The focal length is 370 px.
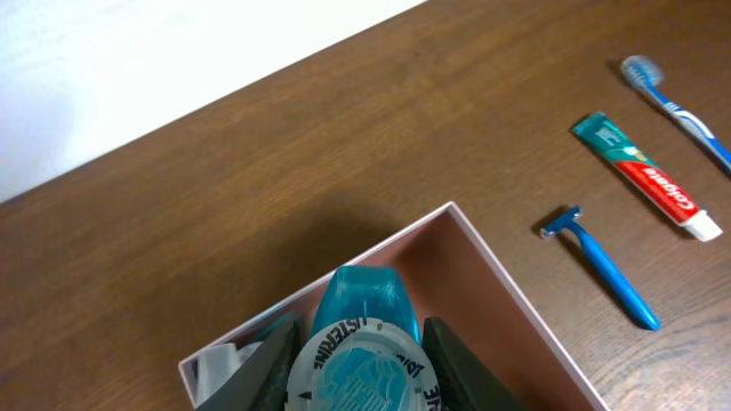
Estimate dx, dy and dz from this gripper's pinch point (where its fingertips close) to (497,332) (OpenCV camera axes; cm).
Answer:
(10.3, 6.5, 19.3)

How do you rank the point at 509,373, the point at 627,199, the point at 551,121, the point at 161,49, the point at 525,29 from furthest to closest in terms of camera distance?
1. the point at 525,29
2. the point at 551,121
3. the point at 627,199
4. the point at 161,49
5. the point at 509,373

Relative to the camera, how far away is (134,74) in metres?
0.311

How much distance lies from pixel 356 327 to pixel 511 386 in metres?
0.260

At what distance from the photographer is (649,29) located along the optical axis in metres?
0.417

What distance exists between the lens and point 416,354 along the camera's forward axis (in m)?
0.076

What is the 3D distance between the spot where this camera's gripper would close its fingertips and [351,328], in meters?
0.019

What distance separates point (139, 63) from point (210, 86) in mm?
69

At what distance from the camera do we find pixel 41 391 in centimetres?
28.8

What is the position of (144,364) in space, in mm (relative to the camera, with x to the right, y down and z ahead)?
(-178, 127, 294)

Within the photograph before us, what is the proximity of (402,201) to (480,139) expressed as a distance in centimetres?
10.3

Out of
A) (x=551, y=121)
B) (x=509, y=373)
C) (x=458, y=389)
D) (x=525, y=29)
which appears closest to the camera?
(x=458, y=389)

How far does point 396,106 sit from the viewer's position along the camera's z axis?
0.380m

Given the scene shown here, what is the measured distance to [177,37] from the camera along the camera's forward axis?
11.98 inches

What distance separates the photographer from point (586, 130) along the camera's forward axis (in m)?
0.361

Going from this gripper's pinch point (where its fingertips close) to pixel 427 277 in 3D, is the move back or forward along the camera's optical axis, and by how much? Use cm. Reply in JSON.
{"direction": "forward", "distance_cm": 22.1}

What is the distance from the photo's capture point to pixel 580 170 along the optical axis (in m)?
0.354

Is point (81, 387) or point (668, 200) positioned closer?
point (81, 387)

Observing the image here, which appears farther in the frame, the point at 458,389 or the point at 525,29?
the point at 525,29

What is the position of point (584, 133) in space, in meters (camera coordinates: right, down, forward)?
(0.214, -0.072, 0.361)

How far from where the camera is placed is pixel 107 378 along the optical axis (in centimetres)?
29.0

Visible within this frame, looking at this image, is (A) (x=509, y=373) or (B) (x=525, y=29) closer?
(A) (x=509, y=373)

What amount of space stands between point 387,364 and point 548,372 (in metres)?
0.216

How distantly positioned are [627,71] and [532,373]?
0.327 metres

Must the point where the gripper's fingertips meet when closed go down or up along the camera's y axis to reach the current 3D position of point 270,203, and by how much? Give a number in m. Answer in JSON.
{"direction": "up", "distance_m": 0.036}

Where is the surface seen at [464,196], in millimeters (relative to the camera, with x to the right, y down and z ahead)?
(91, -9, 345)

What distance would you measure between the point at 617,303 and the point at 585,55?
266 mm
